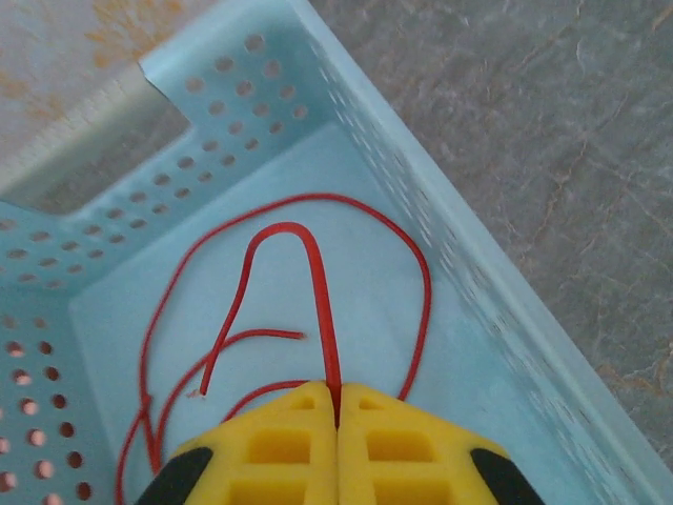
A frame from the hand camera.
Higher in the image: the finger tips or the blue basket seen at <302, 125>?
The blue basket seen at <302, 125>.
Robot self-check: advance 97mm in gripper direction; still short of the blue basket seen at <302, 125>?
Yes.
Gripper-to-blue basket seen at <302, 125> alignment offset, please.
Left by 20mm, up by 37mm.
